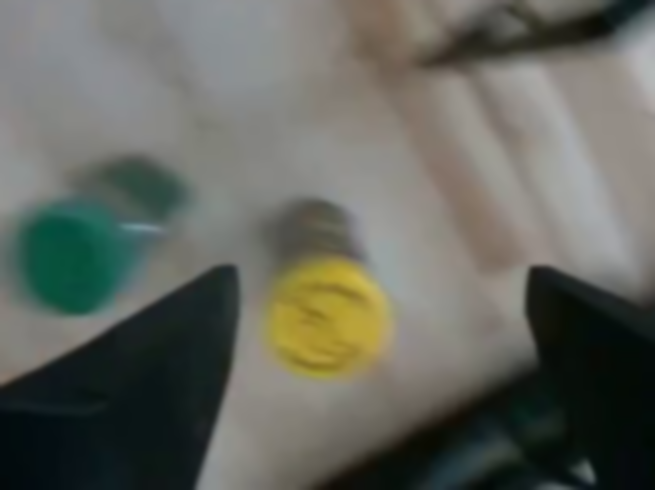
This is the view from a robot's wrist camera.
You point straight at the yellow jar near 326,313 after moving 1 cm to the left and 6 cm down.
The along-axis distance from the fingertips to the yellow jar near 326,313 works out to 8 cm.
